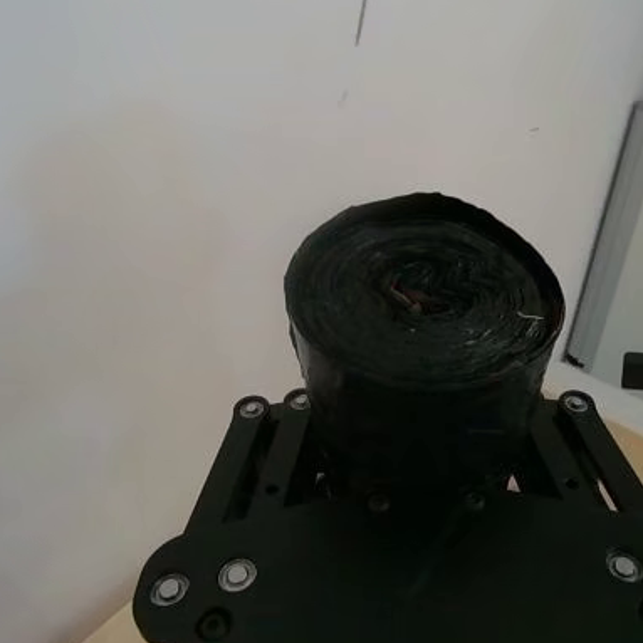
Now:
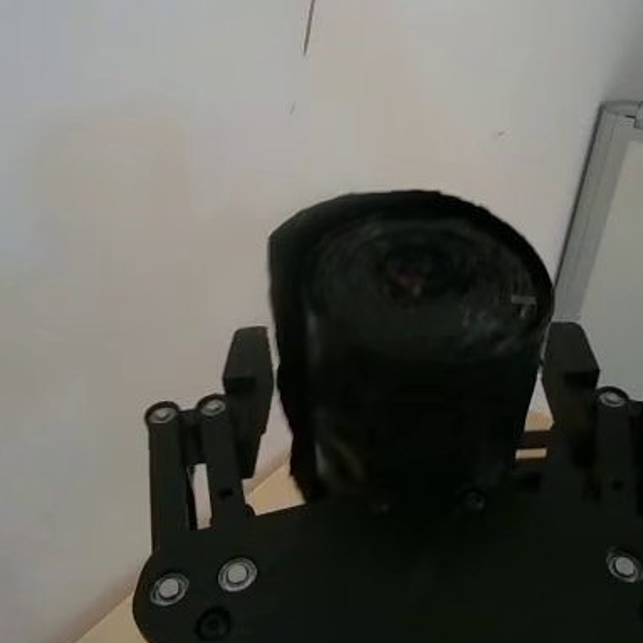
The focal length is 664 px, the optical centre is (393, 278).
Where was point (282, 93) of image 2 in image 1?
[334, 82]
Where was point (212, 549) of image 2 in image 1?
on the gripper
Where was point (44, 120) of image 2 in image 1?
[125, 101]
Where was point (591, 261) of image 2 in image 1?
[622, 258]
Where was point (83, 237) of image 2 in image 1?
[153, 213]
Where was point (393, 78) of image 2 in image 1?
[436, 71]
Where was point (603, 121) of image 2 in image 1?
[636, 120]
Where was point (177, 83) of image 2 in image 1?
[241, 70]
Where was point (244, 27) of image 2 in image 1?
[302, 19]
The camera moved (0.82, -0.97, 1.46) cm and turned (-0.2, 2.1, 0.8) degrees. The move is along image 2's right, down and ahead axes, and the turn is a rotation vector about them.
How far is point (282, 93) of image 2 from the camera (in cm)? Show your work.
In image 1: (334, 82)
Lens distortion: small
Corrected for the turn = (334, 82) rotated by (0.2, -2.1, -0.8) degrees = (307, 80)
Disparity in x = 307 − 282 = 25 px
Pixels from centre = 307 − 393 = -86 px
Depth = (focal length × move right − pixels from centre × move ahead) ÷ disparity = (664 × 0.82 − (-86) × 1.46) ÷ 25 = (544.48 − (-125.56)) ÷ 25 = 670.04 ÷ 25 = 26.8 cm
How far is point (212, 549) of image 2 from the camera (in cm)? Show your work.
In image 1: it moves with the camera, so can't triangulate
Estimated depth ≈ 12.0 cm
